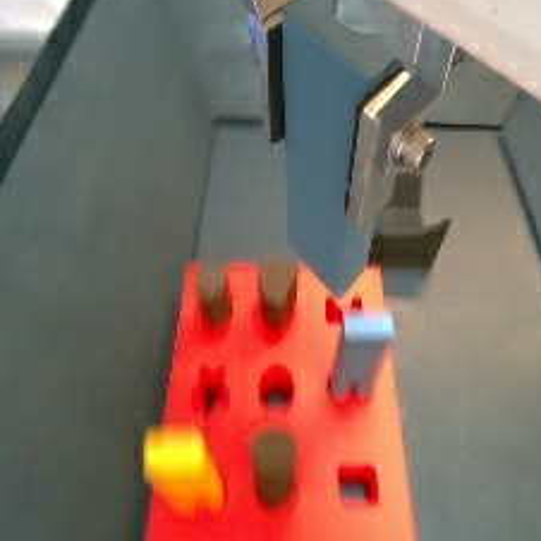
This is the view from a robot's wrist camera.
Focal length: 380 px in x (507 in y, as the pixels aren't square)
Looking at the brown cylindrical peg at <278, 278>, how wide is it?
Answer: 35 mm wide.
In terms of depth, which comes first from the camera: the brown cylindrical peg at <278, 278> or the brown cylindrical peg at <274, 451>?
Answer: The closer one is the brown cylindrical peg at <274, 451>.
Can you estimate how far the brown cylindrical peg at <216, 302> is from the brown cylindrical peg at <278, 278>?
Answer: Somewhere around 65 mm.
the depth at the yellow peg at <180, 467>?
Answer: It's about 249 mm away.
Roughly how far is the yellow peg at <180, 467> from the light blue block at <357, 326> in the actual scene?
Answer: 150 mm or so.
